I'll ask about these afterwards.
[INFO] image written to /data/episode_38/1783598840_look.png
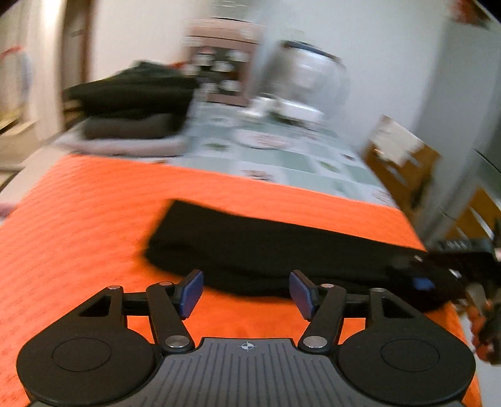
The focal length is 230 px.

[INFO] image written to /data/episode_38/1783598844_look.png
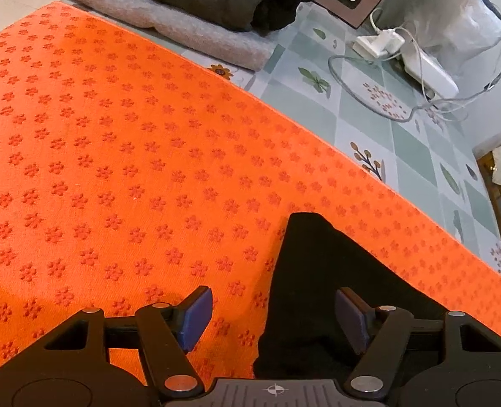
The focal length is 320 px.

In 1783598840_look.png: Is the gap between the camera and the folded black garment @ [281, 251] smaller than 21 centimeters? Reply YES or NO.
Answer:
NO
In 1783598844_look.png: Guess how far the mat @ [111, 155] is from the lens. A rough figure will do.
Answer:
22 centimeters
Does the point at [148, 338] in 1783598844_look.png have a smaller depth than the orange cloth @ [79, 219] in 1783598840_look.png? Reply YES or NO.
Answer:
YES
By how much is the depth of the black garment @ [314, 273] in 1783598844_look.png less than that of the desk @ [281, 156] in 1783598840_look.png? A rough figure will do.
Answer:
34 centimeters
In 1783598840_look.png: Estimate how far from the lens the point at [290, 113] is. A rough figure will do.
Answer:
73 centimeters
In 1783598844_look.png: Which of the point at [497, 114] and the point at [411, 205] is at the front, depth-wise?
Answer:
the point at [411, 205]
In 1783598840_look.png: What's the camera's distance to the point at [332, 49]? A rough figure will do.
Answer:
86 centimeters
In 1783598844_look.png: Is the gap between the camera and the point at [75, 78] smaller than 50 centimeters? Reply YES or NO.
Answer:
YES
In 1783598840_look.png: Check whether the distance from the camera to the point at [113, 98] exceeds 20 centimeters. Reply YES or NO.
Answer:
YES
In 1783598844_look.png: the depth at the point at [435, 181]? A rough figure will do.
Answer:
43 centimeters
